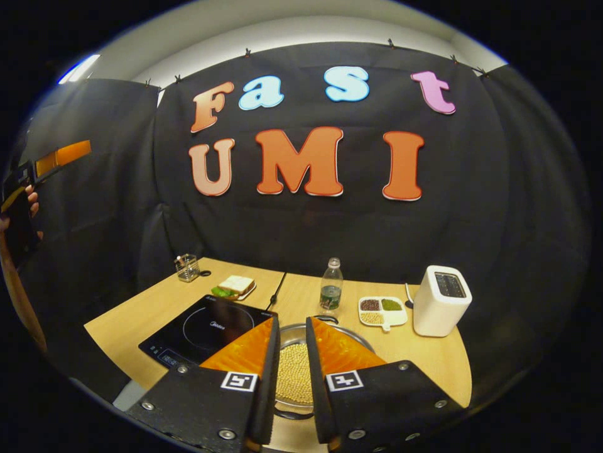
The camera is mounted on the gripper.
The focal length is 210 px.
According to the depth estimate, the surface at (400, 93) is 20.2in from the camera.
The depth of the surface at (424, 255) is 26.3in.
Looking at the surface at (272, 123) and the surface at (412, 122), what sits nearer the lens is the surface at (412, 122).
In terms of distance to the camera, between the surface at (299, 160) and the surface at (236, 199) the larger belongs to the surface at (236, 199).
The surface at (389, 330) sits 16.7in from the camera.
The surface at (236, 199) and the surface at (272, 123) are 15.6in apart.
